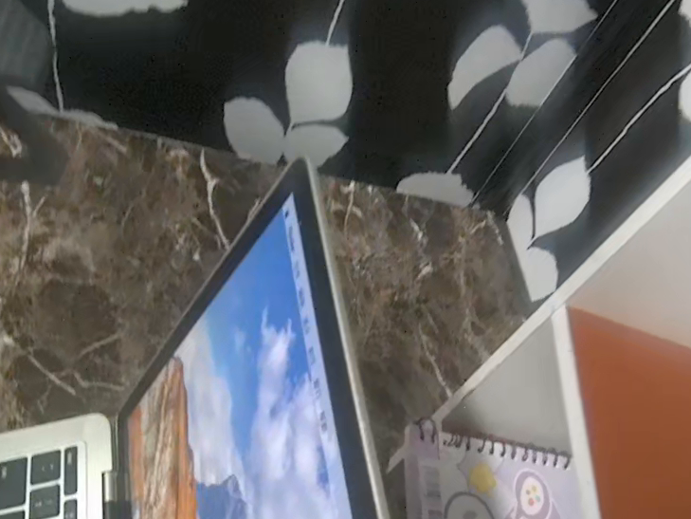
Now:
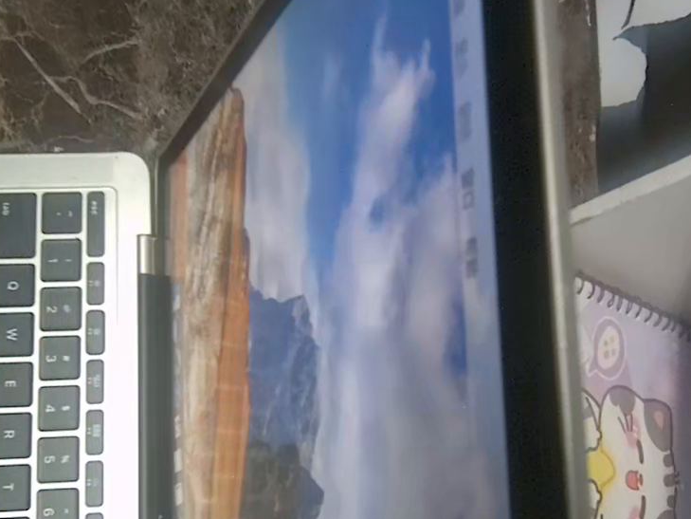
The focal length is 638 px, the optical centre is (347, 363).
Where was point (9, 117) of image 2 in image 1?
[20, 409]
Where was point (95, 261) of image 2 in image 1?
[70, 498]
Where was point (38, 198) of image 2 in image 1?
[28, 460]
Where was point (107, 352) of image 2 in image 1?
out of view
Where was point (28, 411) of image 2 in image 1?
out of view
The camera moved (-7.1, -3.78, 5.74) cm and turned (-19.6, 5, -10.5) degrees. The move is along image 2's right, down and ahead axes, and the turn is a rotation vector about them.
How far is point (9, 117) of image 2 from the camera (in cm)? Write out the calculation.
Match in image 1: (20, 409)
Lens distortion: small, but non-square pixels can throw off triangulation
Depth ≈ 34.2 cm
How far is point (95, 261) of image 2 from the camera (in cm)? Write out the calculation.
Match in image 1: (70, 498)
Lens distortion: small, but non-square pixels can throw off triangulation
Depth ≈ 26.6 cm
